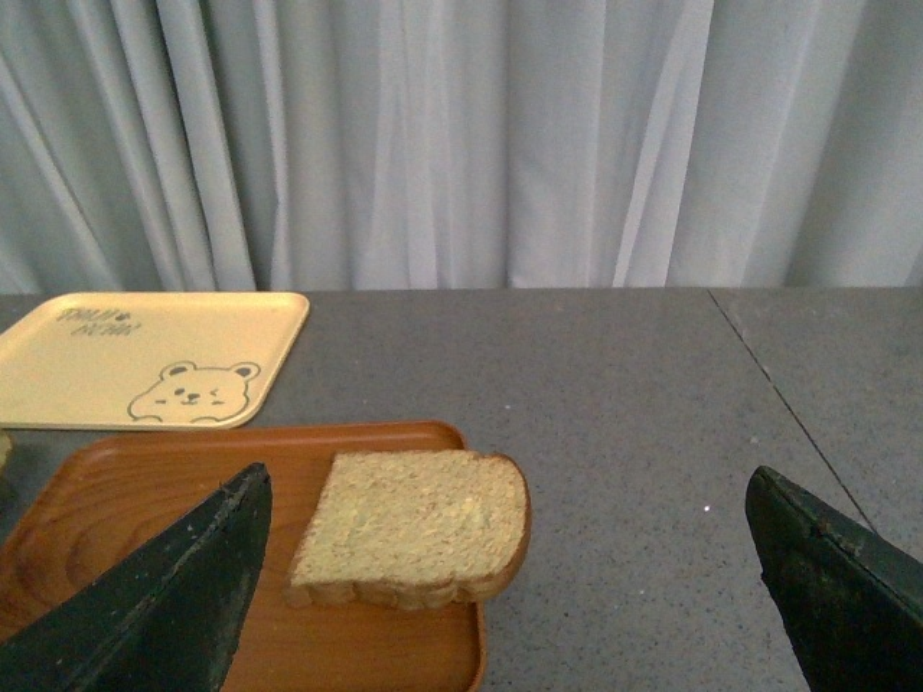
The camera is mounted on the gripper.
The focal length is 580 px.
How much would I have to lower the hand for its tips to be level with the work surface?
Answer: The tool tip's height over the work surface is 0.247m.
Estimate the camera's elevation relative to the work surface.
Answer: The lens's height over the work surface is 0.321m.
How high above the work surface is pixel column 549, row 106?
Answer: Pixel column 549, row 106 is 0.212m above the work surface.
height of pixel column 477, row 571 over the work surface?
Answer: Pixel column 477, row 571 is 0.034m above the work surface.
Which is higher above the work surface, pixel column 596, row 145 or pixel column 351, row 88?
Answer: The one that's higher is pixel column 351, row 88.
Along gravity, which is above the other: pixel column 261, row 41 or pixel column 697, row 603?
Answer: The one that's higher is pixel column 261, row 41.
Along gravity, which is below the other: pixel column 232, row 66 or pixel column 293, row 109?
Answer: The one that's lower is pixel column 293, row 109.
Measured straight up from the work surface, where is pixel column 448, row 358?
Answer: Relative to the work surface, the height of pixel column 448, row 358 is 0.000m.
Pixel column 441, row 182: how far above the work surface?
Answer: Measured up from the work surface, pixel column 441, row 182 is at 0.130m.
